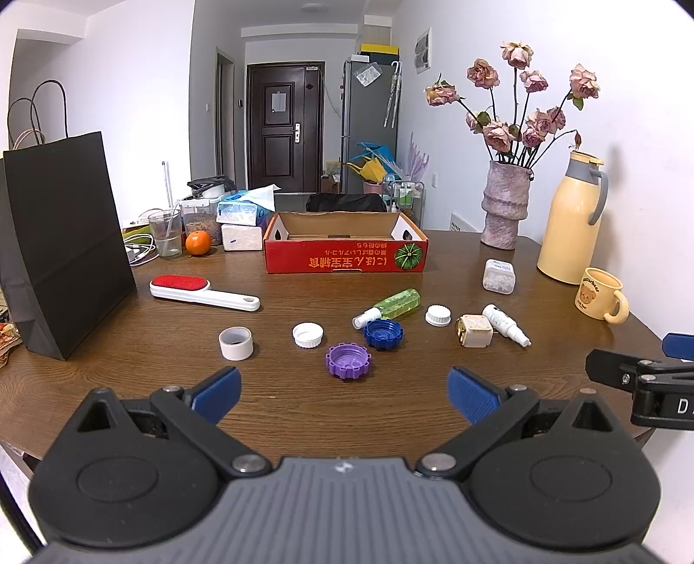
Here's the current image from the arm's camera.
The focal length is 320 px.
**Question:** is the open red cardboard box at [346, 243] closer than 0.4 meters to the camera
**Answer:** no

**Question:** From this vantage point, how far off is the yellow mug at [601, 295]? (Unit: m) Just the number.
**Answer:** 0.503

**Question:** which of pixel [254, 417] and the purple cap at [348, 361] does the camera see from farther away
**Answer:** purple cap at [348, 361]

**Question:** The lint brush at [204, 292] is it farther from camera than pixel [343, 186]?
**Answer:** no

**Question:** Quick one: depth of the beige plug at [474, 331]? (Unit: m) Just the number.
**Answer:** 0.442

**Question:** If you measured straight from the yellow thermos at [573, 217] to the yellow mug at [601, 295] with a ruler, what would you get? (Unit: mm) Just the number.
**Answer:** 210

